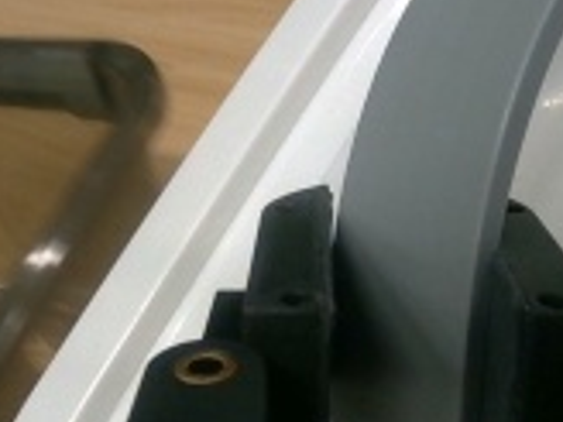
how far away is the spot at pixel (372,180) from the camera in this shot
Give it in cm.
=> 10 cm.
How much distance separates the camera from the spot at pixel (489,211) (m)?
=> 0.08 m.
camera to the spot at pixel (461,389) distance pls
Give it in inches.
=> 3 in.
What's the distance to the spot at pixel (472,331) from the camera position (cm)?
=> 8 cm.
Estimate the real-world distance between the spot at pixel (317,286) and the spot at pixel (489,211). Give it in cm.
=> 2 cm.
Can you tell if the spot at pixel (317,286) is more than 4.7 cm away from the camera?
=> Yep.
